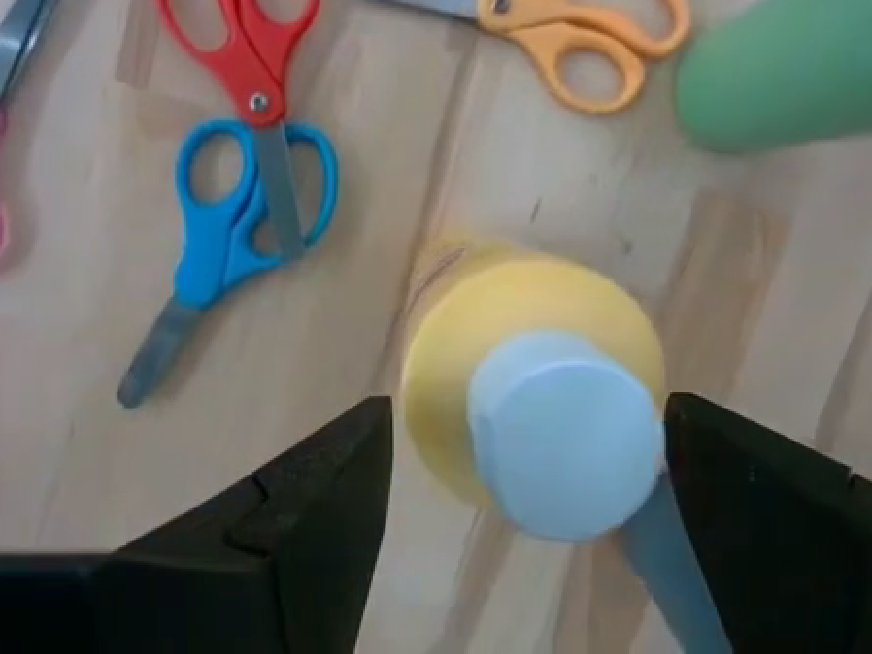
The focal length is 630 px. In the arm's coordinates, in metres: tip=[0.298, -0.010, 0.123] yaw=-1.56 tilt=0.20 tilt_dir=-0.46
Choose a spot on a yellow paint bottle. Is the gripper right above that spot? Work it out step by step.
Yellow paint bottle: at (531, 412)
Going straight down, the gripper lands at: (532, 420)
Error right in the image: about -0.004 m
Error up in the image: about 0.009 m
Image right, in the arm's axes = (cos(yaw), sin(yaw)) = (cos(-1.56), sin(-1.56)) = (0.011, -1.000)
Image up, in the arm's axes = (-sin(yaw), cos(yaw)) = (1.000, 0.011)
Move = error right * image right + error up * image up = -0.004 * (0.011, -1.000) + 0.009 * (1.000, 0.011) = (0.009, 0.004) m
Target = tip + move = (0.298, -0.010) + (0.009, 0.004) = (0.307, -0.006) m
Length of the move = sqrt(0.009^2 + 0.004^2) = 0.010 m
Lined up (within 0.02 m)? 0.010 < 0.02, so yes
